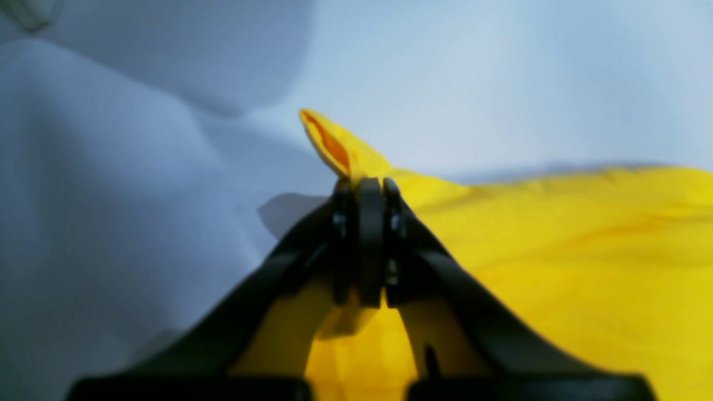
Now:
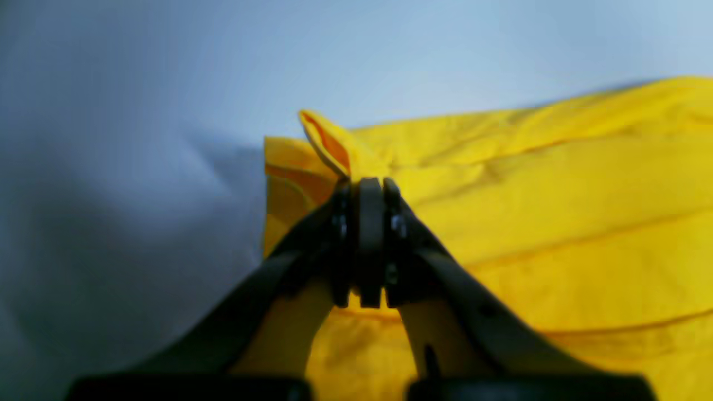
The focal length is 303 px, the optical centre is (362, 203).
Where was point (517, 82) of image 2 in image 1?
hidden
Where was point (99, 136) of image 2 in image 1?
out of view
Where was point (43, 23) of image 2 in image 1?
out of view
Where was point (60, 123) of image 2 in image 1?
out of view
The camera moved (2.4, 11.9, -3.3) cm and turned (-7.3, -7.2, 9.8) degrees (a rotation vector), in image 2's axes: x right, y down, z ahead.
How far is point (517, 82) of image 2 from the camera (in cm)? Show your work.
Same point in image 1: hidden, so can't triangulate
Depth ≈ 20.1 cm
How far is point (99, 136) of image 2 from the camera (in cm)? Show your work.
Same point in image 1: out of view, so can't triangulate
Depth ≈ 22.1 cm
